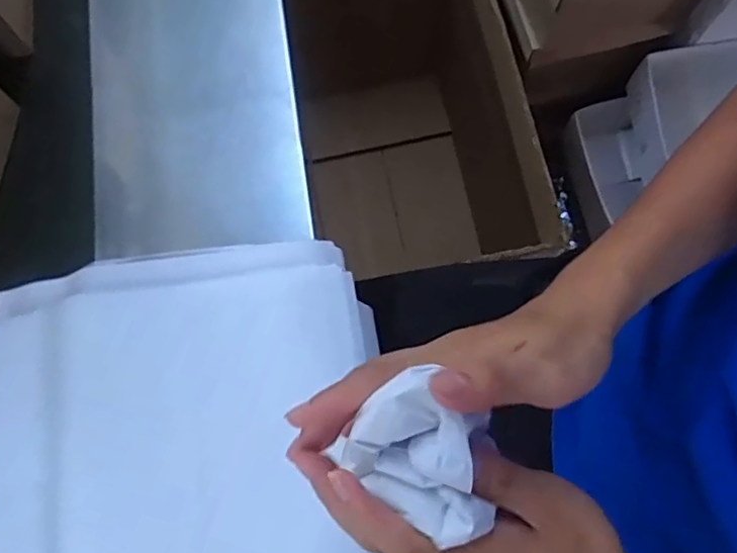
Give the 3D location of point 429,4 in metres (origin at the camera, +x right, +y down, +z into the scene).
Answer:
(0.126, -0.567, 1.233)

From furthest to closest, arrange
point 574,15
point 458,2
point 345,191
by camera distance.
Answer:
point 345,191, point 458,2, point 574,15

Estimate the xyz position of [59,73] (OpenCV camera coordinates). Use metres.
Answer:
(-0.368, -0.242, 0.697)

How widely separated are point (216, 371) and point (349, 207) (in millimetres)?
901

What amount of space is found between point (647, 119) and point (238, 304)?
83.3 centimetres

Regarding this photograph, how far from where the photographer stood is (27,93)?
69.2 cm

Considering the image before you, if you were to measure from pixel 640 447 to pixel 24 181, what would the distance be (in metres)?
0.677

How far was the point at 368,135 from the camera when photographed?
4.898 feet

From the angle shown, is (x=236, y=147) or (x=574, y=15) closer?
(x=236, y=147)

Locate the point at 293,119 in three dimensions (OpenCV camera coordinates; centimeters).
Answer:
(-8.3, -17.4, 65.7)

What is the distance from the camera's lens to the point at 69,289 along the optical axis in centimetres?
57.3

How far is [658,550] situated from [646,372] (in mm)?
124

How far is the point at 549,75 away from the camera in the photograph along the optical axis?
1.033 metres

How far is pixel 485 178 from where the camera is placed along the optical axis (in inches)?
49.18

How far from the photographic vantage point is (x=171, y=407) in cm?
54.9

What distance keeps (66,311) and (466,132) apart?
38.10 inches

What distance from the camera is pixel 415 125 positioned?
149.8 cm

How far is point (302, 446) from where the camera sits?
34.2cm

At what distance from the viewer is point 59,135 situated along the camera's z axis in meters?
0.683

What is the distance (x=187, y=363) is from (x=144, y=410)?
0.056 metres

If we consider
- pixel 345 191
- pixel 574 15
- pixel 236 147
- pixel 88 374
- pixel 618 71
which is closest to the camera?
pixel 88 374

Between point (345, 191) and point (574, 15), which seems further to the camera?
point (345, 191)

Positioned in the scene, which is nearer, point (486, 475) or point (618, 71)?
point (486, 475)
